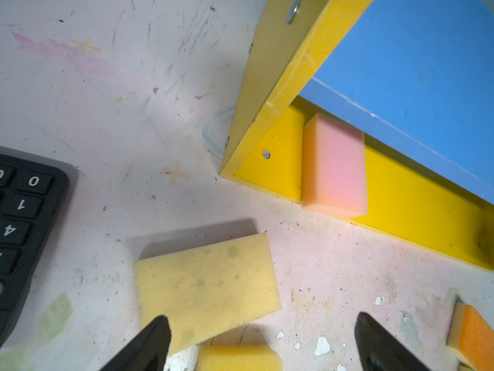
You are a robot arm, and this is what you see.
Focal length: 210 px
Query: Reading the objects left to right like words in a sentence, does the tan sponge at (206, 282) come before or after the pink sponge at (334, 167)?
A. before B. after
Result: A.
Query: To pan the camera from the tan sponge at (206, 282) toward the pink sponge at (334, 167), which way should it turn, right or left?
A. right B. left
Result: A.
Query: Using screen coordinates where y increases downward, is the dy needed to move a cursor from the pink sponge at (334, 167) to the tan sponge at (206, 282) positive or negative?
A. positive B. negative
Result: A.
